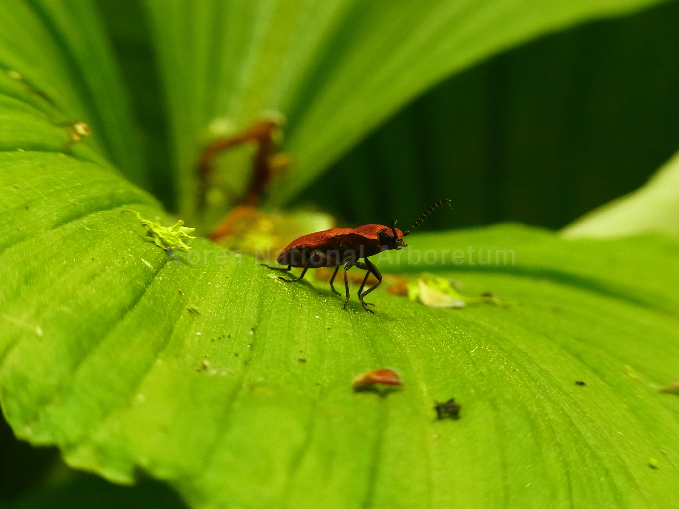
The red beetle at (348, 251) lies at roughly 6 centimetres from the camera.
